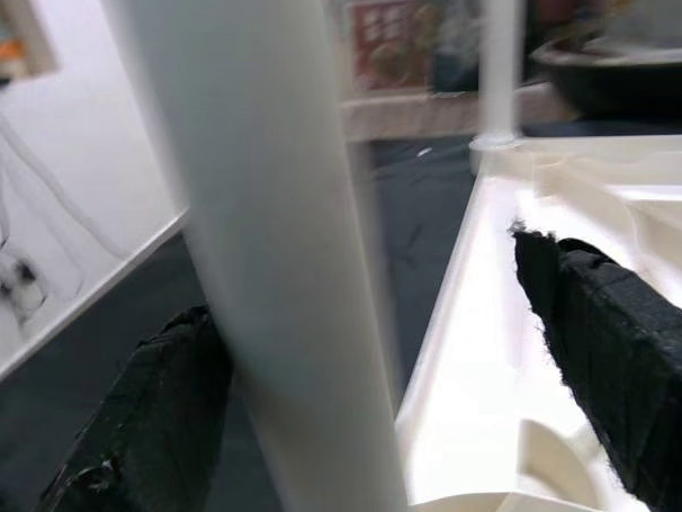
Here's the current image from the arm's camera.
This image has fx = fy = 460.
(1) What's the depth of point [165, 34] in this frame?
[A] 61 mm
[B] 41 mm
Solution: [A] 61 mm
(2) What depth would a depth sensor at the camera report for point [639, 328]?
[A] 230 mm
[B] 65 mm
[C] 122 mm
[D] 433 mm
Solution: [B] 65 mm
(3) What's farther from the viewpoint: point [344, 195] or point [416, 233]?
[A] point [344, 195]
[B] point [416, 233]
Solution: [B] point [416, 233]
(4) camera to point [378, 405] distance pls
[A] 91 mm
[B] 64 mm
[C] 32 mm
[D] 45 mm
Solution: [A] 91 mm
(5) If you stretched a string from point [378, 405] straight to point [639, 328], how long would it be?
[A] 72 mm
[B] 32 mm
[C] 48 mm
[D] 107 mm
Solution: [C] 48 mm
(6) distance point [272, 308] and point [416, 233]
[A] 329 mm
[B] 543 mm
[C] 199 mm
Solution: [A] 329 mm
(7) How far away from the viewer does point [594, 391] sit?
[A] 117 mm
[B] 76 mm
[C] 49 mm
[D] 180 mm
Solution: [B] 76 mm
(8) How far from the camera would you say point [272, 308] is?
[A] 40 mm
[B] 75 mm
[C] 21 mm
Solution: [B] 75 mm
